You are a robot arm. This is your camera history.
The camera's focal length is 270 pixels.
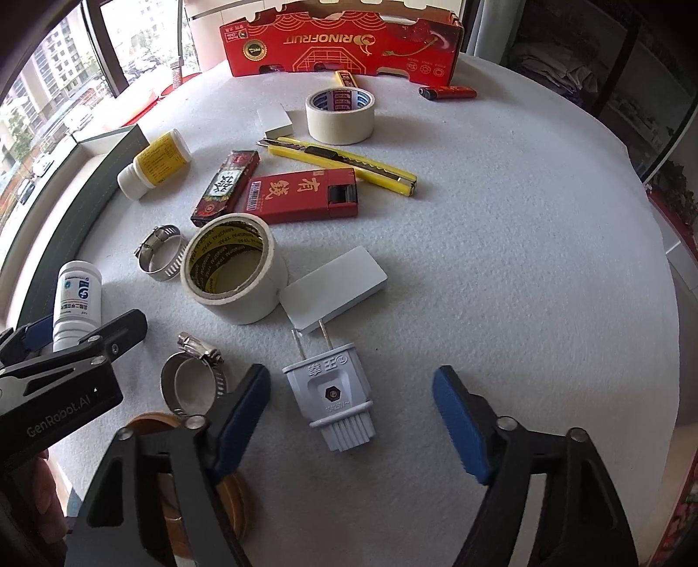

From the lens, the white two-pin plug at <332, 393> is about 10 centimeters away.
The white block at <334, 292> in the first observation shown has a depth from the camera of 13 centimeters.
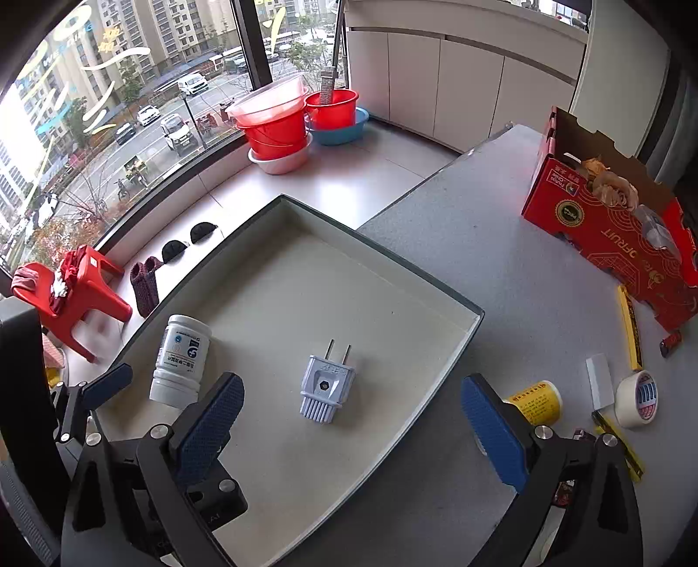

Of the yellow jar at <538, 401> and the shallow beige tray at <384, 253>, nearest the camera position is the yellow jar.
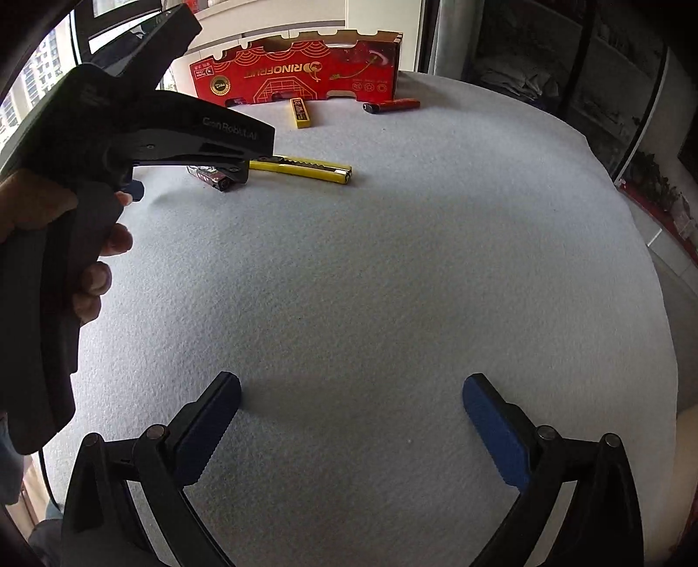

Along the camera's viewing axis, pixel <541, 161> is 23 centimeters out.
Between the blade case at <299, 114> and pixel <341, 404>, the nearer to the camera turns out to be pixel <341, 404>.
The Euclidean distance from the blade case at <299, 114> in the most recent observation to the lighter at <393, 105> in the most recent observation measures 11 centimeters.
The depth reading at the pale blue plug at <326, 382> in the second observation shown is 17 centimeters.
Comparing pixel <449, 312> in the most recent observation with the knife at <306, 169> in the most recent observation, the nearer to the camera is pixel <449, 312> in the most recent observation.
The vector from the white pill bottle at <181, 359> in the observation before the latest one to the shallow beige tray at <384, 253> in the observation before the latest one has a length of 17 centimeters.
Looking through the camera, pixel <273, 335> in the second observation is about 20 centimeters away.
